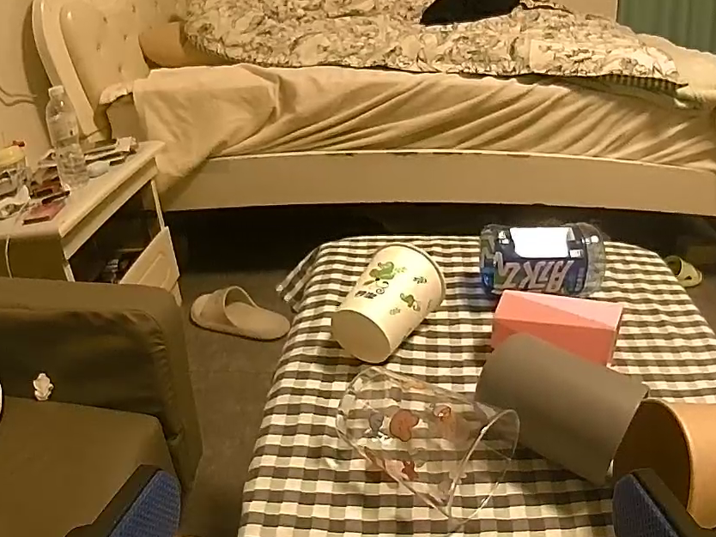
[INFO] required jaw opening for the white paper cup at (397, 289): 60 millimetres.
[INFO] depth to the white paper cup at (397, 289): 411 millimetres.
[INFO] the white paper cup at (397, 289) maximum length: 102 millimetres.
